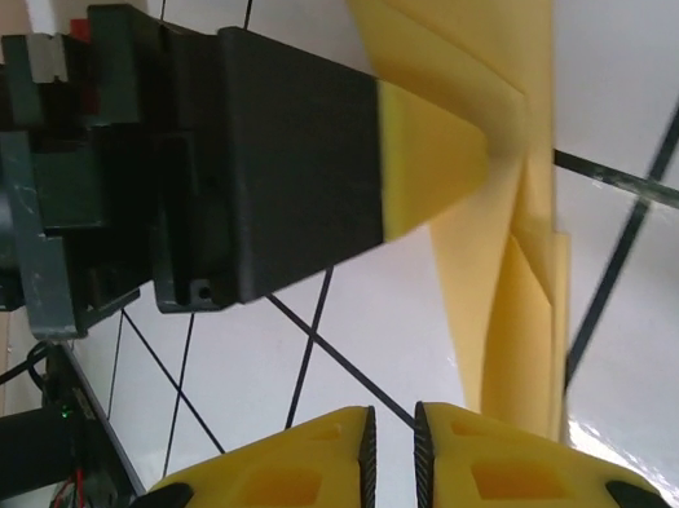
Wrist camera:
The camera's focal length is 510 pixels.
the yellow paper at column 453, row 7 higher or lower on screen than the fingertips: higher
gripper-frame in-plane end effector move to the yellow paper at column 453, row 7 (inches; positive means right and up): [+0.7, +2.6]
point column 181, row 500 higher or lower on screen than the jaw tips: lower
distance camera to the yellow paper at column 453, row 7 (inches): 6.3
